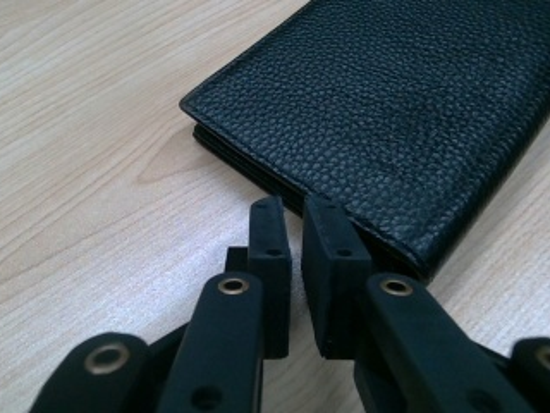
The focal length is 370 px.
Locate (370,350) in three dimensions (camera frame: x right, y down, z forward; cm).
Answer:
(1.8, 2.7, 7.1)

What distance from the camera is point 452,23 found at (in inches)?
5.16

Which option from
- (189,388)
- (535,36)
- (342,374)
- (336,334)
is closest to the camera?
(189,388)

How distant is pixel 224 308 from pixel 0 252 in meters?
0.10

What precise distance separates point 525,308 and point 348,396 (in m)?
0.06

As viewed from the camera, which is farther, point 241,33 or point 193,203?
point 241,33

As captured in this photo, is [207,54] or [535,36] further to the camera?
[207,54]

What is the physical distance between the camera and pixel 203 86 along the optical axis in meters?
0.12

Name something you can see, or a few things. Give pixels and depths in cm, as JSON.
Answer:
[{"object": "black leather wallet", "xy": [423, 110], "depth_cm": 10.6}]

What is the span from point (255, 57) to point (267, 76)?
13 mm

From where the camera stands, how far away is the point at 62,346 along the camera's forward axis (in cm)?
10.4

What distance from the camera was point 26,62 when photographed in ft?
0.56

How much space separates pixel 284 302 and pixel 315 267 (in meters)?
0.01

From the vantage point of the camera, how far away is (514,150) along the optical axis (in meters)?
0.10

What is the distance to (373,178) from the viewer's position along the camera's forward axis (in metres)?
0.10

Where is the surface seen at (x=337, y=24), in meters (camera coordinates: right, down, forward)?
(0.023, -0.067, 0.139)

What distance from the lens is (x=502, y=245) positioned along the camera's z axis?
11.5 cm

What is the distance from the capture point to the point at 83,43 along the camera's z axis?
176mm
